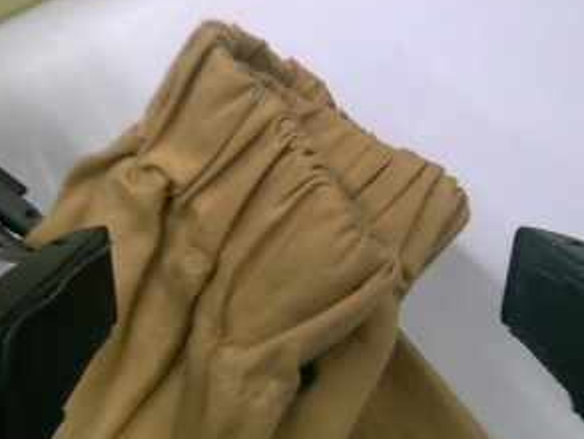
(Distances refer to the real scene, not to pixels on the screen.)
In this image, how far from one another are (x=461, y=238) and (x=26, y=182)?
0.207 m

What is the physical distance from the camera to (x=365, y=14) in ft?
0.818

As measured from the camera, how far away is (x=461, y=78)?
0.216 meters

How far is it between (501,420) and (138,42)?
0.264m

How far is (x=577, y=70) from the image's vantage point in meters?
0.211

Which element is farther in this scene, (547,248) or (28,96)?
(28,96)

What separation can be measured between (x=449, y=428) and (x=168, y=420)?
8.7cm

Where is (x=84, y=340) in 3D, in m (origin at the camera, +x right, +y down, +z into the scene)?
(-0.037, 0.022, 0.077)

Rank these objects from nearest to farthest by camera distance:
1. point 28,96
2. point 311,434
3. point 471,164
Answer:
point 311,434 < point 471,164 < point 28,96

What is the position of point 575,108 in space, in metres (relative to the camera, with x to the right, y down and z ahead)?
(0.127, -0.050, 0.200)

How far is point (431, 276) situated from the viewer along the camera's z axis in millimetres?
167

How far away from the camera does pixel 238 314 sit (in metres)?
0.107

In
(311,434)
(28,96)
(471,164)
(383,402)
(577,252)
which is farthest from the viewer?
(28,96)

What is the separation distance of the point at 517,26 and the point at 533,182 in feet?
0.327

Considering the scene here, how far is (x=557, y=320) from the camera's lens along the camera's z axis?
0.081 metres

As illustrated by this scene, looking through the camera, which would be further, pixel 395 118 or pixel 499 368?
pixel 395 118

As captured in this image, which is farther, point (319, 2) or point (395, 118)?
point (319, 2)

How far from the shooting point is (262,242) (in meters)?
0.111

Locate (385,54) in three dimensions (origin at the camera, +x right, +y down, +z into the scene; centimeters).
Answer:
(4.9, -8.7, 23.0)

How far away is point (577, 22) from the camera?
0.745ft

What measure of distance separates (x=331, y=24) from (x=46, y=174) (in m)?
0.175

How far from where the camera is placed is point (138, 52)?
256 millimetres

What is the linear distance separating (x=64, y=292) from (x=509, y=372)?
140 mm
